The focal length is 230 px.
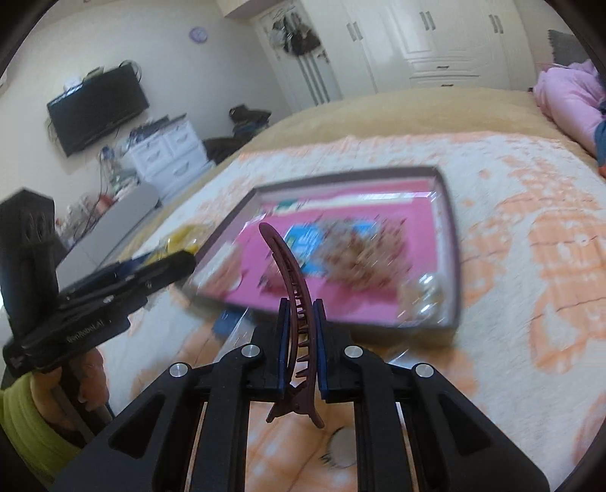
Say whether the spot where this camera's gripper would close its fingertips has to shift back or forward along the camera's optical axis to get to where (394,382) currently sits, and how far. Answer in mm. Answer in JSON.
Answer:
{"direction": "back", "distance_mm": 64}

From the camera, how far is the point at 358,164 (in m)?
0.416

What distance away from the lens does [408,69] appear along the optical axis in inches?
65.51

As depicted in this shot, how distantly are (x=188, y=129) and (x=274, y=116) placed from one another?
5.557ft

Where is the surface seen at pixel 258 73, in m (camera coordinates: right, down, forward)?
(-0.564, -2.339, 2.420)

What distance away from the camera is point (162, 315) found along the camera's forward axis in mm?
282

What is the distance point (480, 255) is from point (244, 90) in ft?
9.690

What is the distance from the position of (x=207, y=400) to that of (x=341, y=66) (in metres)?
2.814

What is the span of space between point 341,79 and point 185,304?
8.867 feet

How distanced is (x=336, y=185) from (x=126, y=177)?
4.860 ft

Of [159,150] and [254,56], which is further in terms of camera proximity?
[254,56]

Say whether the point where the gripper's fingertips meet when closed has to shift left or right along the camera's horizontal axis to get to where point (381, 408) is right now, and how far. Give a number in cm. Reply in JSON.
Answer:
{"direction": "right", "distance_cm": 2.1}

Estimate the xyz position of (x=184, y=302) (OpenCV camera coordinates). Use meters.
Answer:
(-0.161, 0.075, 0.288)

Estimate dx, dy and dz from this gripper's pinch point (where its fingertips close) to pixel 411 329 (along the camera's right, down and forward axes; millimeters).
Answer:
(74, 18, 8)

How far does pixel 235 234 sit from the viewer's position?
36.3cm

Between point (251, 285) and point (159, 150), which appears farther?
point (159, 150)

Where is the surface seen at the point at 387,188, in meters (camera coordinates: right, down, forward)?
(0.123, -0.085, 0.307)

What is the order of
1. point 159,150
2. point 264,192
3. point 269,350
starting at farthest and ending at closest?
1. point 159,150
2. point 264,192
3. point 269,350

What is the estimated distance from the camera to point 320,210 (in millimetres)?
336

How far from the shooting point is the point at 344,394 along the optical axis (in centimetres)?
6.4

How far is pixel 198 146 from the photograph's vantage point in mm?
1526

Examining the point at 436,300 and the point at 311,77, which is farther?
the point at 311,77

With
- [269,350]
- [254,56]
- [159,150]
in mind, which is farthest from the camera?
[254,56]

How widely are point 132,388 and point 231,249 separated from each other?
9.15 inches

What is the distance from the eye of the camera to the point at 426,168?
0.866 ft

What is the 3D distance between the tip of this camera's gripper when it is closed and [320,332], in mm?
38

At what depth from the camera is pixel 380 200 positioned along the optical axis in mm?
305
